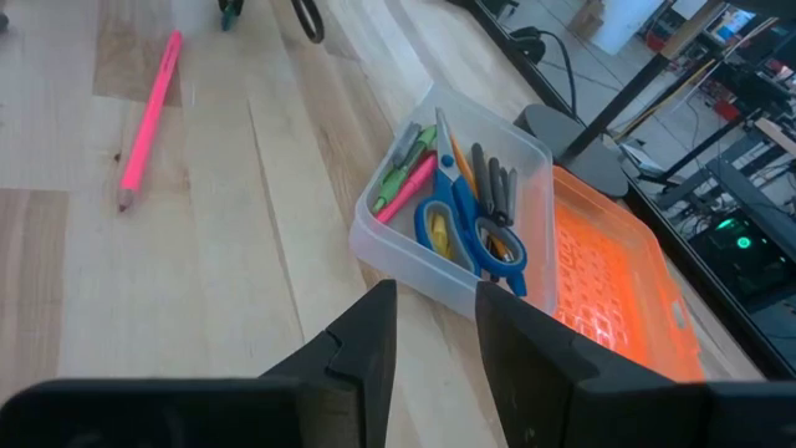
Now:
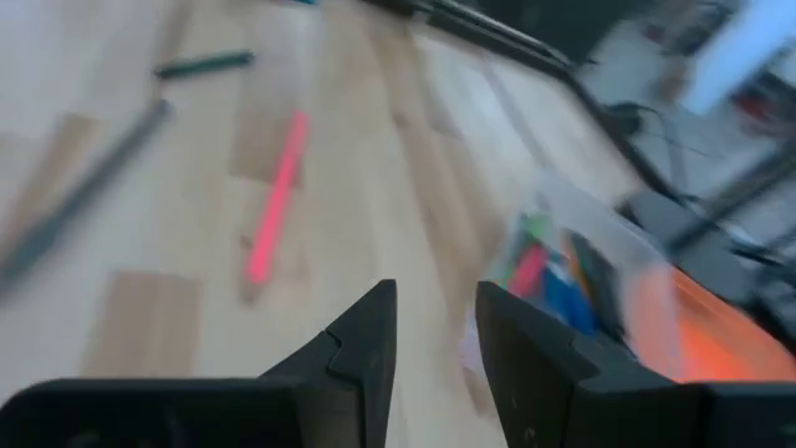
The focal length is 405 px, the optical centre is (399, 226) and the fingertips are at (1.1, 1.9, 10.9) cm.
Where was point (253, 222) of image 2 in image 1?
[123, 138]
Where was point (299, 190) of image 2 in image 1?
[178, 109]
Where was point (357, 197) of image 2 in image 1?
[243, 114]
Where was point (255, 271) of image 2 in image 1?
[128, 183]
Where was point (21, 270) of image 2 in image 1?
out of view
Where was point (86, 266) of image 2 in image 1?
out of view
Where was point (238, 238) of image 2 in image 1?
[107, 154]
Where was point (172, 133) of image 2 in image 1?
[15, 52]
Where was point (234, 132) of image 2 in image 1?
[94, 52]
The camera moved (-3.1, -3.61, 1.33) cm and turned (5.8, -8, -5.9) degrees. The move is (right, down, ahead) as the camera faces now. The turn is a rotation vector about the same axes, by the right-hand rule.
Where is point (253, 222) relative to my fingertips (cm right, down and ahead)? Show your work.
Same point in image 1: (123, 138)
Lens distortion: small
With the camera's turn undone = (123, 138) rotated by (-5.8, 8, 5.9) degrees = (210, 163)
Disparity in y = 163 − 222 = -59 px
Pixels from centre = 163 − 226 = -63 px
Depth = (focal length × move down − pixels from centre × move ahead) / disparity = (405 × (-3.61) − (-63) × 1.33) / (-59) = (-1462.05 − (-83.79)) / (-59) = -1378.26 / (-59) = 23.4 cm
Right of the camera = (x − centre x) × depth / focal length = (253 − 399) × 23.4 / 405 = -8.4 cm
Down from the camera = (y − centre y) × depth / focal length = (222 − 226) × 23.4 / 405 = -0.2 cm
Offset = (right, down, depth) − fingertips = (-8.4, -0.2, 23.4) − (1.1, 1.9, 10.9) = (-9.5, -2.1, 12.5) cm
Between the fingers? no
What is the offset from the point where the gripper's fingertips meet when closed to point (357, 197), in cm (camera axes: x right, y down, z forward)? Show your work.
Same point in image 1: (243, 114)
Lens distortion: small
With the camera's turn undone = (243, 114) rotated by (-5.8, 8, 5.9) degrees = (317, 149)
Disparity in y = 149 − 197 = -48 px
Pixels from centre = 149 − 226 = -77 px
Depth = (focal length × move down − pixels from centre × move ahead) / disparity = (405 × (-3.61) − (-77) × 1.33) / (-48) = (-1462.05 − (-102.41)) / (-48) = -1359.64 / (-48) = 28.3 cm
Right of the camera = (x − centre x) × depth / focal length = (357 − 399) × 28.3 / 405 = -2.9 cm
Down from the camera = (y − centre y) × depth / focal length = (197 − 226) × 28.3 / 405 = -2.0 cm
Offset = (right, down, depth) − fingertips = (-2.9, -2.0, 28.3) − (1.1, 1.9, 10.9) = (-4.0, -3.9, 17.4) cm
Between the fingers? no
